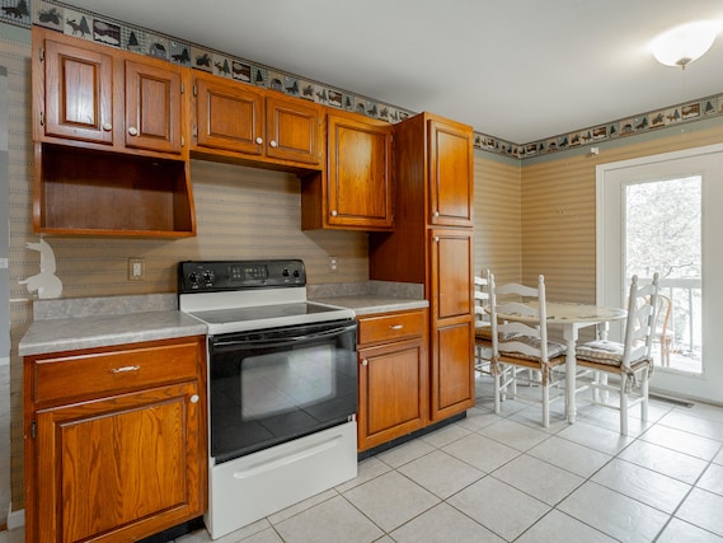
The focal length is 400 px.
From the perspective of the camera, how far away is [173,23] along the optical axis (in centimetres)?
227

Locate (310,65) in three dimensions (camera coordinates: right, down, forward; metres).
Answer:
(-0.34, -1.39, 2.74)

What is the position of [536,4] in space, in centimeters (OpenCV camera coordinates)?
(91, -138, 205)

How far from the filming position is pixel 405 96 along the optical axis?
3.24 m

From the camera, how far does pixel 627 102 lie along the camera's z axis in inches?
131

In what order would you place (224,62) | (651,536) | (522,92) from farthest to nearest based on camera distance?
1. (522,92)
2. (224,62)
3. (651,536)

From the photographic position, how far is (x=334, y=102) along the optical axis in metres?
3.10

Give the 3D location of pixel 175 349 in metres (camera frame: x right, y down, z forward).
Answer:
(-0.81, 0.34, 1.80)

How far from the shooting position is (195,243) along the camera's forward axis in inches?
97.7

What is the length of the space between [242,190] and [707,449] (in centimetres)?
340

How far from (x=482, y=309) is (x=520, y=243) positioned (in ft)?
5.35

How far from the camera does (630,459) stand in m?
2.39

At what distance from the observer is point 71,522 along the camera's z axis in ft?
5.20

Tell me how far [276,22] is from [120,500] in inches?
95.3

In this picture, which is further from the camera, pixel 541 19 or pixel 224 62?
pixel 224 62

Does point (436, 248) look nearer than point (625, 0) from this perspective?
No

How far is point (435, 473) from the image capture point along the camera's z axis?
2.31 m

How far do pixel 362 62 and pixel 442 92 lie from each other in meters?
0.79

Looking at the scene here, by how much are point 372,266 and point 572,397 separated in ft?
5.80

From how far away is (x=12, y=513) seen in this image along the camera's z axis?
1.98 meters

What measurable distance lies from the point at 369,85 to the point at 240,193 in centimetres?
129

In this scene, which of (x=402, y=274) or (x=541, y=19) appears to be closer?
(x=541, y=19)

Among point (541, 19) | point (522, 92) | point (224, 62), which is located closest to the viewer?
point (541, 19)
